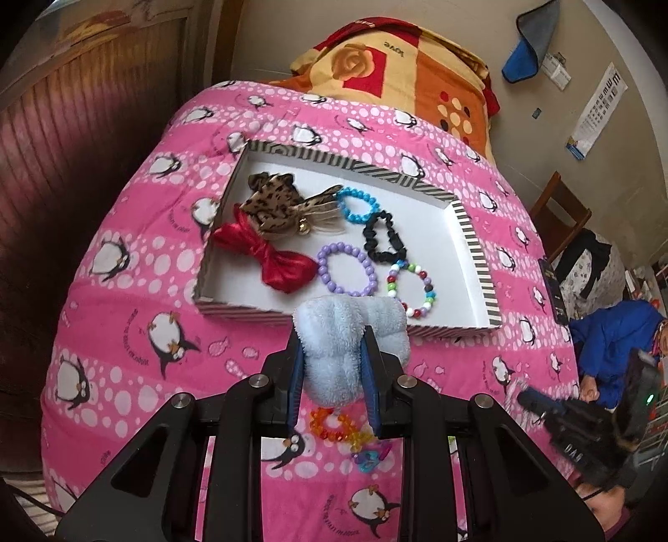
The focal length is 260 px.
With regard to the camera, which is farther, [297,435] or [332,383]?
[297,435]

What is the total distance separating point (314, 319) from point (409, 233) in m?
0.262

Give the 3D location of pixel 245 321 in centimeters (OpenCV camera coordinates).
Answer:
(-7.4, 4.2, 21.4)

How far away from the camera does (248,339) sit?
208 mm

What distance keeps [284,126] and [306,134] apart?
0.040 meters

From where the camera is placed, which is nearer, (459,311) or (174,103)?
(459,311)

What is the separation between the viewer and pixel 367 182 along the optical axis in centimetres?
35.5

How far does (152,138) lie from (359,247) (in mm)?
532

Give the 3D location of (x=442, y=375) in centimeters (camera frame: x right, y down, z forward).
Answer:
(12.1, 11.0, 24.5)

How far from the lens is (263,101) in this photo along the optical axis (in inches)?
15.28

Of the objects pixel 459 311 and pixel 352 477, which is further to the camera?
pixel 459 311

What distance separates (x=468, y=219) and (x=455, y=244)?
0.142 ft

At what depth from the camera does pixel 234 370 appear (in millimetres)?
191

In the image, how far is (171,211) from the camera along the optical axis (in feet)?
0.779

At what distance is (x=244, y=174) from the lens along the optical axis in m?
0.292

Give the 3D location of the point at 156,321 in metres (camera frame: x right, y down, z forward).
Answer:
(-0.153, 0.043, 0.186)

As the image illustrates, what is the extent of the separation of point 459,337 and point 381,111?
441 mm

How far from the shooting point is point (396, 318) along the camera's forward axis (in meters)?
0.134

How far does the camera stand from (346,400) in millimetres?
108

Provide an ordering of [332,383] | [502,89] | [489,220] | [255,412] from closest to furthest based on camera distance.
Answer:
[255,412] → [332,383] → [489,220] → [502,89]

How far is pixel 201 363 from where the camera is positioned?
0.605 ft

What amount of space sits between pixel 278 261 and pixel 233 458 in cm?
19.8

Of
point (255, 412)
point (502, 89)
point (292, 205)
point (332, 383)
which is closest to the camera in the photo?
point (255, 412)
